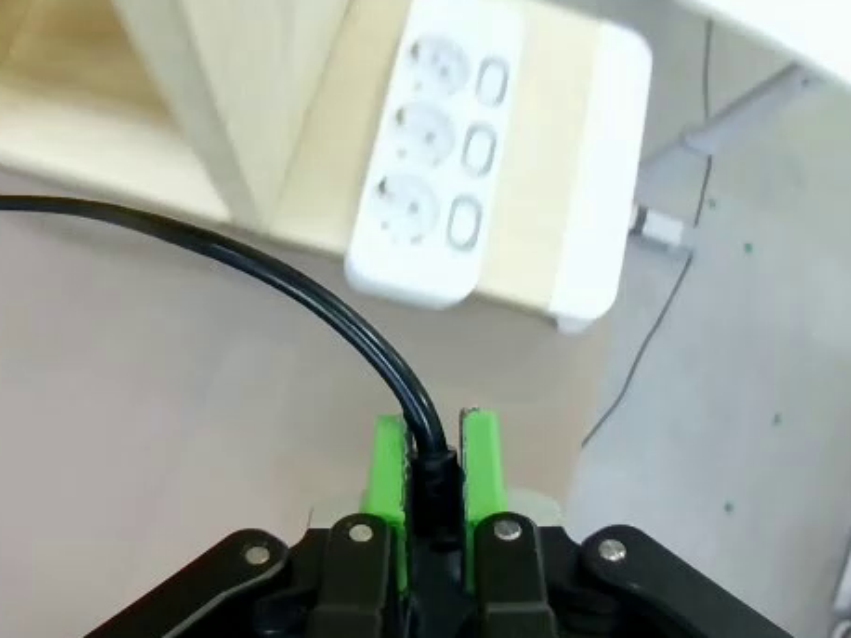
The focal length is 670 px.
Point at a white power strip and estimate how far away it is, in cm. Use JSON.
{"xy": [424, 216], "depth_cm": 34.8}
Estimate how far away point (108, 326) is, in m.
0.401
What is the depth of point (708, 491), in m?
1.354
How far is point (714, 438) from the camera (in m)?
1.374
